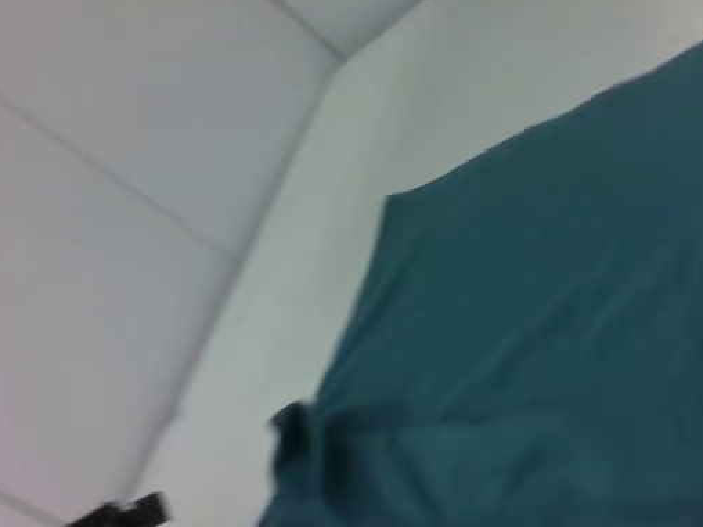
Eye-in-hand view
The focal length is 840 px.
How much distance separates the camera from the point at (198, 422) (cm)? Approx. 87.3 centimetres.
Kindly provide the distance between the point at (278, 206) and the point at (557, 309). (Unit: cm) Approx. 61.6 centimetres.
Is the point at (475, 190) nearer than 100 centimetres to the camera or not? Yes.
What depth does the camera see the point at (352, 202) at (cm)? Approx. 88.0 centimetres.
